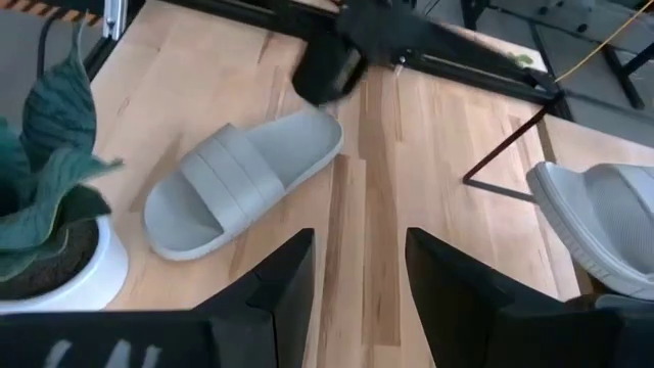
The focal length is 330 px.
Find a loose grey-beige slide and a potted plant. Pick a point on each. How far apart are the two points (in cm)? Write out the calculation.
Loose grey-beige slide: at (237, 179), depth ≈ 33.0 cm
Potted plant: at (50, 194), depth ≈ 14.8 cm
Difference across the image ≈ 3.4 cm
Depth difference = 33.0 - 14.8 = 18.2 cm
Total distance = sqrt(difference across the image^2 + depth difference^2) = sqrt(3.4^2 + 18.2^2) = 18.5 cm
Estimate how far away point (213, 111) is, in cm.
43.7
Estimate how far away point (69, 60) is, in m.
0.182
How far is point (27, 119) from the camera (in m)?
0.198
